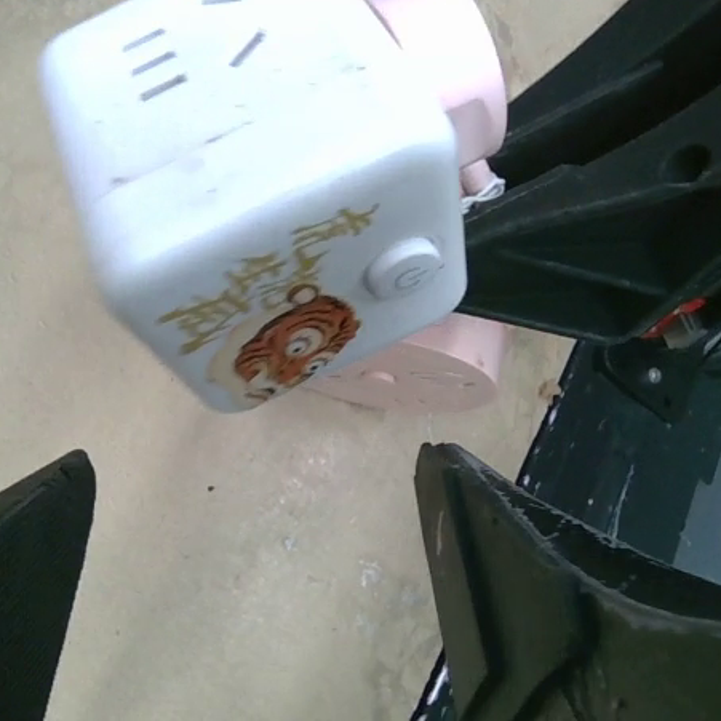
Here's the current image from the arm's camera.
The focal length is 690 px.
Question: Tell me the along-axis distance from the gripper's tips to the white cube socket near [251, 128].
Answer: About 0.7 centimeters, forward only.

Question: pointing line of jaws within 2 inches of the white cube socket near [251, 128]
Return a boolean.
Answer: false

